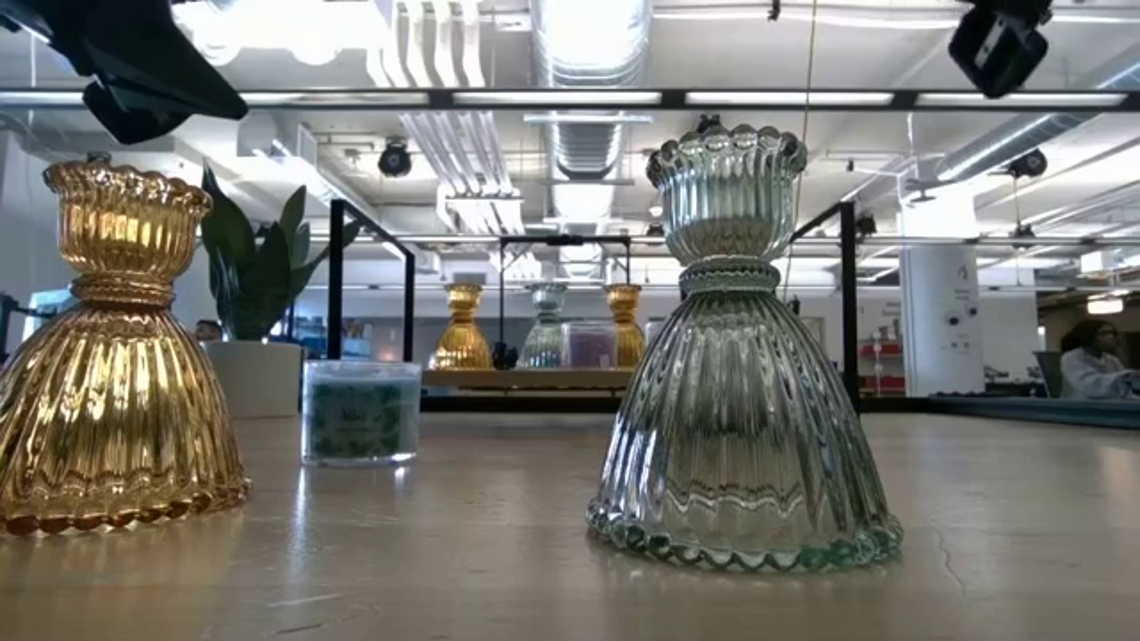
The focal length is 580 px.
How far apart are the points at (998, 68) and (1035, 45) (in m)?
0.033
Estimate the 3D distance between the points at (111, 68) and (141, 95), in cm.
2.4
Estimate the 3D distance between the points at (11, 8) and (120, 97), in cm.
6.4
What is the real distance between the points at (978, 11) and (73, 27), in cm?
59.8
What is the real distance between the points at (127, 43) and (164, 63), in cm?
1.9
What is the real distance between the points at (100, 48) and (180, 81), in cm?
3.9
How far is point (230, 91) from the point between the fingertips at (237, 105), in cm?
0.9
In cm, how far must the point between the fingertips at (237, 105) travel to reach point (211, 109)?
1.6
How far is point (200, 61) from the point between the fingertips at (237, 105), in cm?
3.0
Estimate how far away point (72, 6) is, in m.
0.325
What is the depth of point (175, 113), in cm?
43.9
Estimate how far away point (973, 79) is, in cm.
43.1
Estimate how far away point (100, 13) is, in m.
0.319
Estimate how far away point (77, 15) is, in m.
0.330
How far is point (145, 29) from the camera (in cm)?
34.7
